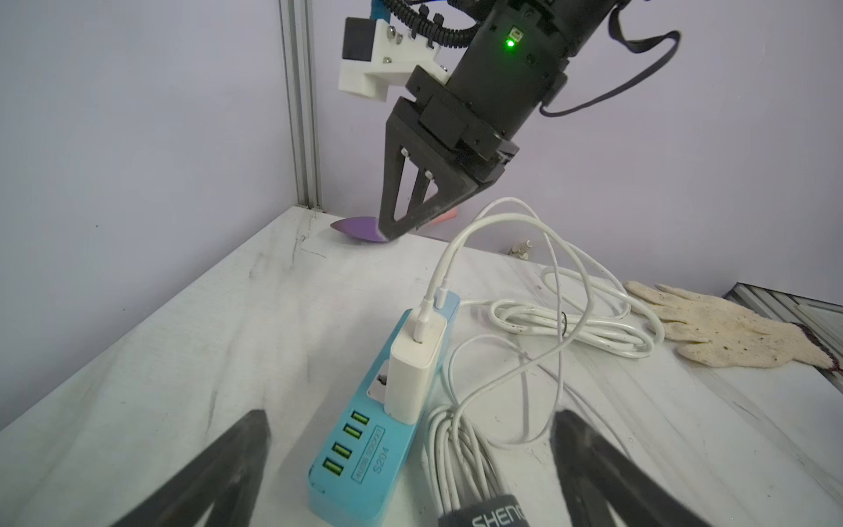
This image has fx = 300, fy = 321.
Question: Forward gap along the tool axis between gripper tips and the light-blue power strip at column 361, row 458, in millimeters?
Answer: 54 mm

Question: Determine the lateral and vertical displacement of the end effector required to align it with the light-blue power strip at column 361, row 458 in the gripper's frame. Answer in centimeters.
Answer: left 3.6 cm, then down 10.5 cm

